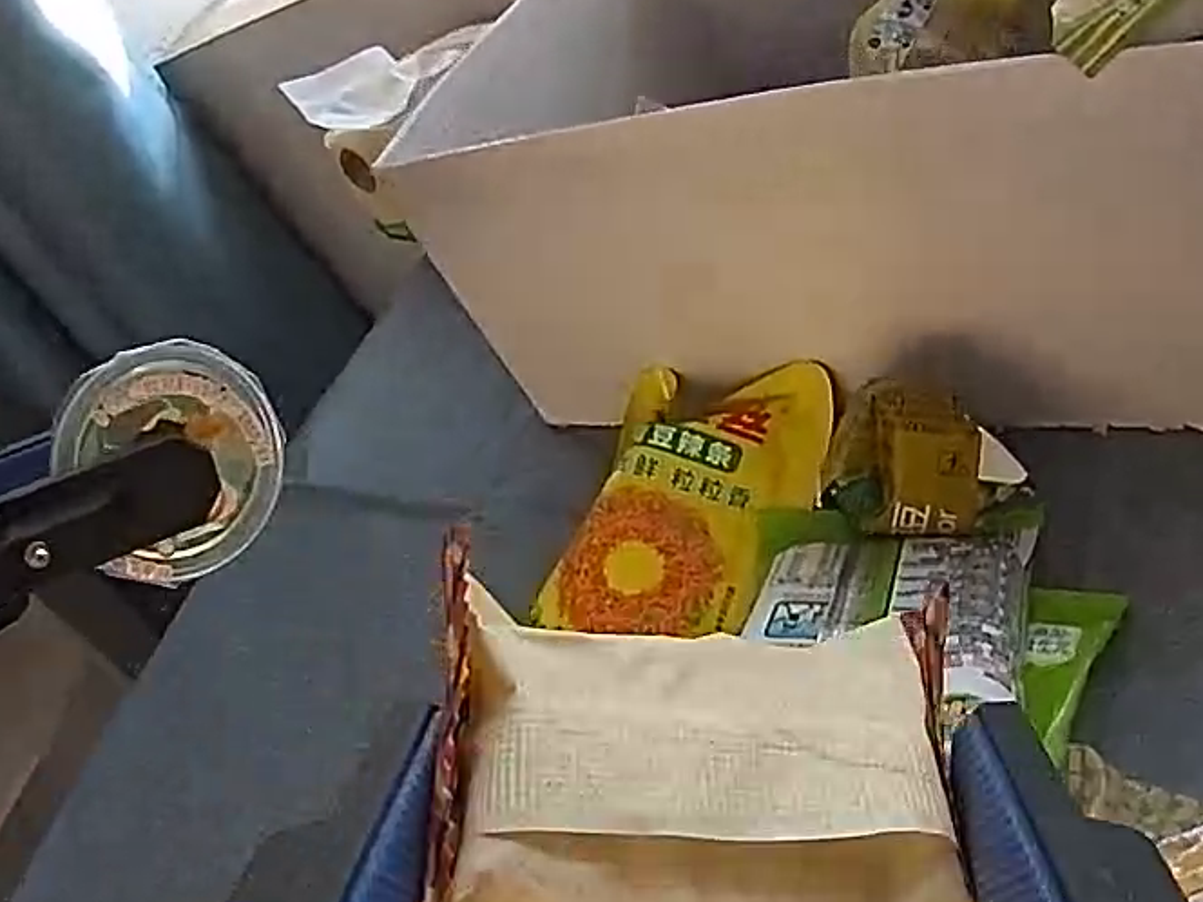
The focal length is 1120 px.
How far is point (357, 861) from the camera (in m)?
0.089
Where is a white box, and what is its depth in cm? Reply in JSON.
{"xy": [651, 167], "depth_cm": 29.1}
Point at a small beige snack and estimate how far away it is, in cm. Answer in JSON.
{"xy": [692, 821], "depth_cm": 10.7}
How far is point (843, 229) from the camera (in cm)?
28.4
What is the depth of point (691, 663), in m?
0.131
